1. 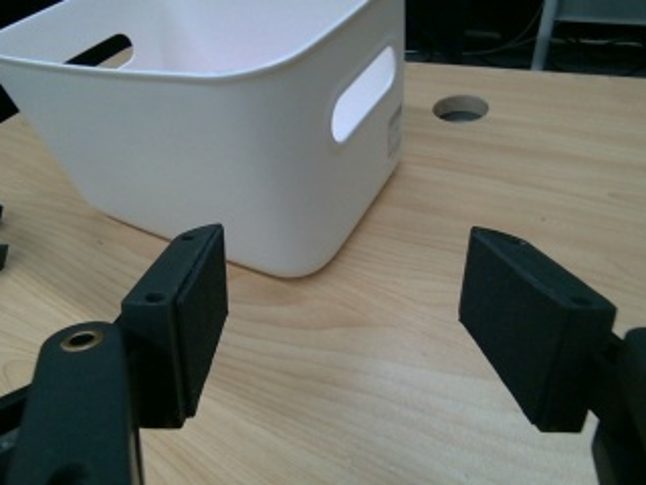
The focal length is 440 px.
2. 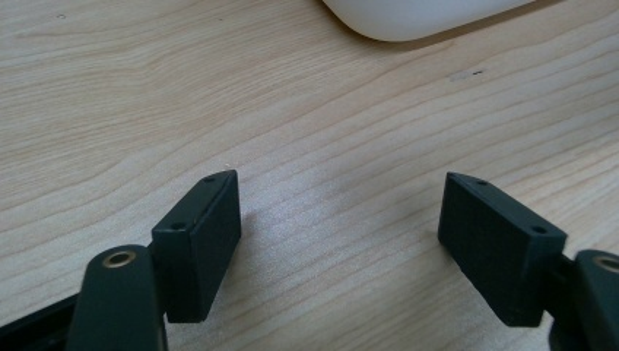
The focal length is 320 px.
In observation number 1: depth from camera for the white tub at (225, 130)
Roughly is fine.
Around 20 cm.
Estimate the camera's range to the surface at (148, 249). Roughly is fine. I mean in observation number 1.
That's 34 cm.
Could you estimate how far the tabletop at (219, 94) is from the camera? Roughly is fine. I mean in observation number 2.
14 cm, roughly.
